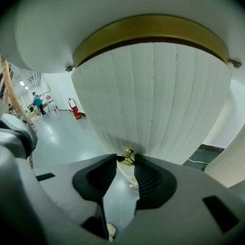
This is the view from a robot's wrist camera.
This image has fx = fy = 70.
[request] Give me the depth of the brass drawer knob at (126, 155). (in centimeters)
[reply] 10.4 cm.
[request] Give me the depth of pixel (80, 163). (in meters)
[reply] 0.068 m.
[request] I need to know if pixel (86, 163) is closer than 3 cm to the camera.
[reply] No.
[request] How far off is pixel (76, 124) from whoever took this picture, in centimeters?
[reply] 134.6 cm.
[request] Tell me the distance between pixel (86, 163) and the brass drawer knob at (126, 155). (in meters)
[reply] 0.058 m.
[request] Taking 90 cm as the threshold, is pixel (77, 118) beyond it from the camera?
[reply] Yes.
